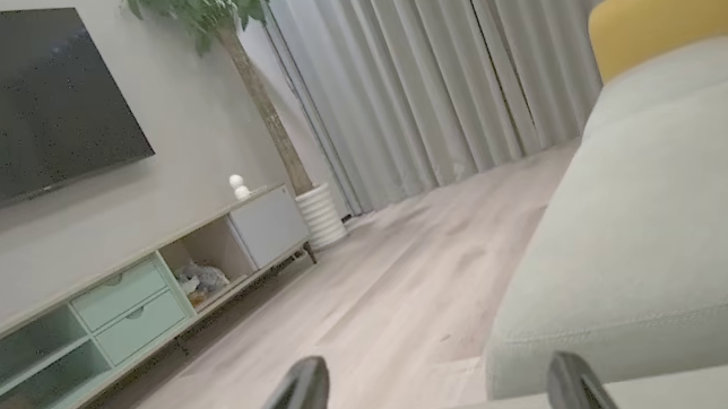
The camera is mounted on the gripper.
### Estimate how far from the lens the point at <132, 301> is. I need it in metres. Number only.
2.25

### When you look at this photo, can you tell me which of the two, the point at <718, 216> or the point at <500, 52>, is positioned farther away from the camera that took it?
point at <500, 52>

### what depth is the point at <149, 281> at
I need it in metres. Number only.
2.35

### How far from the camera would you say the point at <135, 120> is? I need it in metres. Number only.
2.91

